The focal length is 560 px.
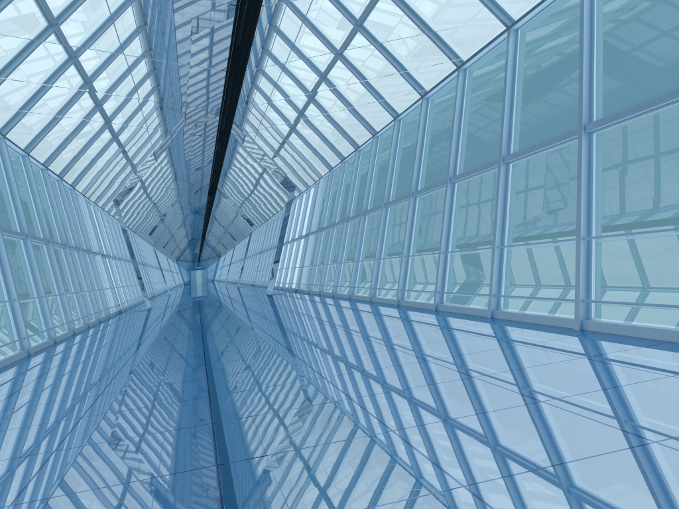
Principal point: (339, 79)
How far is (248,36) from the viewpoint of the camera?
6855 mm

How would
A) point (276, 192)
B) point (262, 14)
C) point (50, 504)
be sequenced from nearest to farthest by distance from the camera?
point (50, 504) < point (262, 14) < point (276, 192)

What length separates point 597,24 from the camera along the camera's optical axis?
4937 cm

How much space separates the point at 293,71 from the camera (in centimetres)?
829

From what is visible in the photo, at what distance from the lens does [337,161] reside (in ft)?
66.4

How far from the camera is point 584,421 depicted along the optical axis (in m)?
3.11

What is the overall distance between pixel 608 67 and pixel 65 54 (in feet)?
158

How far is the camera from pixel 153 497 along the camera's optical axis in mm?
2697

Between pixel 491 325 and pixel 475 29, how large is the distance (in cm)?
439

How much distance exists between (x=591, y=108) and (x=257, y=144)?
768cm

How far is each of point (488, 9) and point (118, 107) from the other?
633cm

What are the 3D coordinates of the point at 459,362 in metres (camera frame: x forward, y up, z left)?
(5.07, -2.56, -1.08)

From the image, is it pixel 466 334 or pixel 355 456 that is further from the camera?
pixel 466 334

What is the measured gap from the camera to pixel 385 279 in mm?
28267

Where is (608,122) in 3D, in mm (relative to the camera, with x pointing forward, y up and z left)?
(6551, -498, -3138)

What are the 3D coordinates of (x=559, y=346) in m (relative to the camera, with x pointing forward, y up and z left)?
(5.29, -2.52, -2.08)

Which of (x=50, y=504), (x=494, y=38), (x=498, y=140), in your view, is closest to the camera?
(x=50, y=504)

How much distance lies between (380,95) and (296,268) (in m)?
14.1

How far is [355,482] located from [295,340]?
5.61 metres

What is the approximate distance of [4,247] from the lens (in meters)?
10.3

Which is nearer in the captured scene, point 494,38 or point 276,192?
point 494,38

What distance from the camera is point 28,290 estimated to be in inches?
862

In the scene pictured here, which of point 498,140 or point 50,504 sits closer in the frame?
point 50,504
